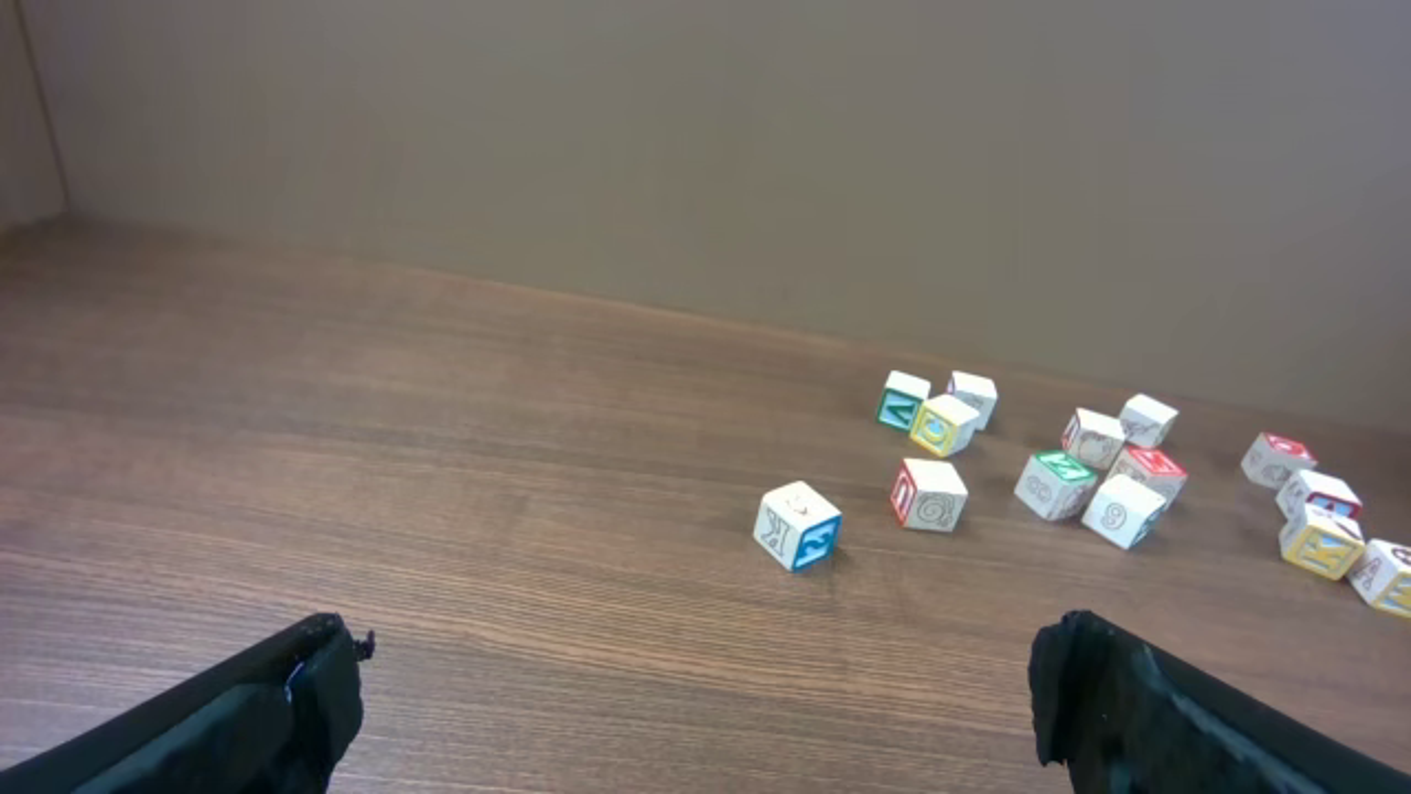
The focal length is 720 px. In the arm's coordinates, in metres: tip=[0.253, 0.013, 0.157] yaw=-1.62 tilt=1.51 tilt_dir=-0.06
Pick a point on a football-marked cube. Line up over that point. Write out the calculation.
Football-marked cube: pixel (796, 526)
Where the gripper would land: below the image
Offset right in the image ~ 0.069 m
Offset up in the image ~ 0.213 m
Image right, in the arm's axes = (cos(yaw), sin(yaw)) = (cos(-1.62), sin(-1.62)) = (-0.049, -0.999)
Image up, in the arm's axes = (-sin(yaw), cos(yaw)) = (0.999, -0.049)
Move = offset right * image right + offset up * image up = 0.069 * (-0.049, -0.999) + 0.213 * (0.999, -0.049) = (0.209, -0.079) m
Target = tip + move = (0.253, 0.013) + (0.209, -0.079) = (0.462, -0.066) m
Length of the move = sqrt(0.209**2 + (-0.079)**2) = 0.223 m
Lined up before the move (within 0.02 m)? 0.223 >= 0.02, so no
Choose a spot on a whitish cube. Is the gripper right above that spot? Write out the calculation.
Whitish cube: pixel (1125, 508)
Where the gripper would land: below the image
Offset right in the image ~ 0.277 m
Offset up in the image ~ 0.273 m
Image right, in the arm's axes = (cos(yaw), sin(yaw)) = (cos(-1.62), sin(-1.62)) = (-0.049, -0.999)
Image up, in the arm's axes = (-sin(yaw), cos(yaw)) = (0.999, -0.049)
Move = offset right * image right + offset up * image up = 0.277 * (-0.049, -0.999) + 0.273 * (0.999, -0.049) = (0.259, -0.290) m
Target = tip + move = (0.253, 0.013) + (0.259, -0.290) = (0.512, -0.277) m
Length of the move = sqrt(0.259**2 + (-0.290)**2) = 0.389 m
Lined up (within 0.02 m)? 0.389 >= 0.02, so no
